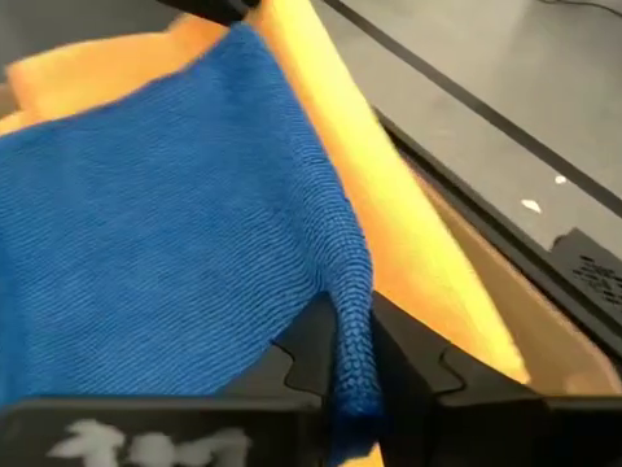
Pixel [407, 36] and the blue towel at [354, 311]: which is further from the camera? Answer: pixel [407, 36]
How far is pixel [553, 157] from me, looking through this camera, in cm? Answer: 154.8 cm
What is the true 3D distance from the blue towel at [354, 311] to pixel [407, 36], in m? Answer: 2.069 m
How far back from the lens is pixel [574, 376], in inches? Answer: 5.7 in
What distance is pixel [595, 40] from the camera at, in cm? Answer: 199.4 cm
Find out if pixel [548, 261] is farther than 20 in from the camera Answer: no
